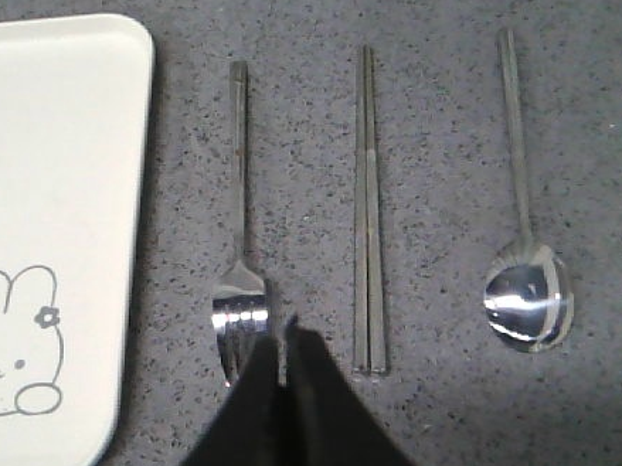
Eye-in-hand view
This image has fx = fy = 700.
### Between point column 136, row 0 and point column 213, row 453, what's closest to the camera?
point column 213, row 453

